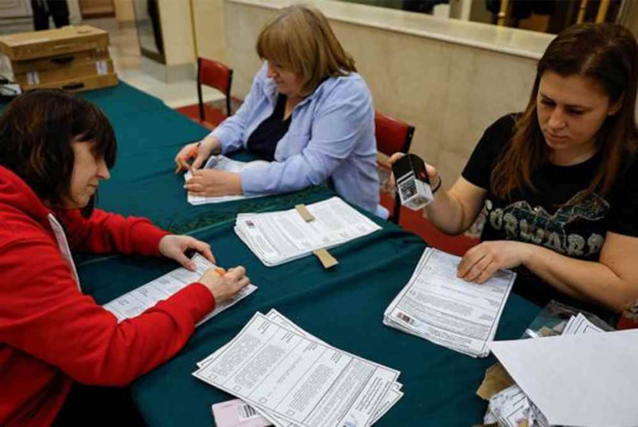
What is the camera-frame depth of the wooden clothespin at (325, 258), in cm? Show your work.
Edges: (318, 249), (332, 267)
Physical size across the view ≈ 5.6 cm
Size in pixels = √((332 - 318)² + (267 - 249)²) = 23 px
Focal length ≈ 480 px
Distance from the camera = focal length × physical size / size in pixels = 480 × 5.6 / 23 = 116.9 cm
